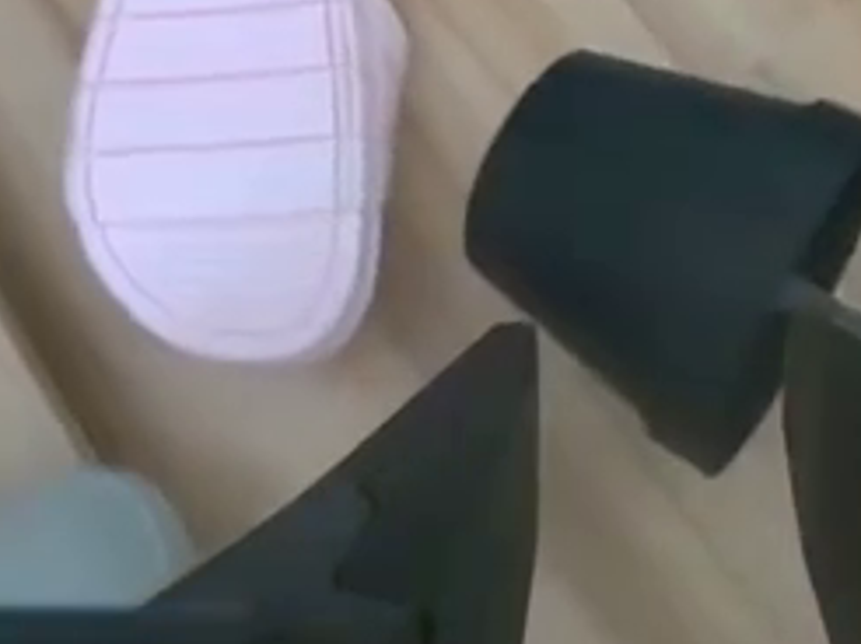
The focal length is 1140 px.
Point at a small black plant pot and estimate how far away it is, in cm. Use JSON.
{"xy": [673, 194], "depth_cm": 31.2}
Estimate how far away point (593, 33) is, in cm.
42.9
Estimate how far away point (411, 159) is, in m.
0.423
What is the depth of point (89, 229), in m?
0.351
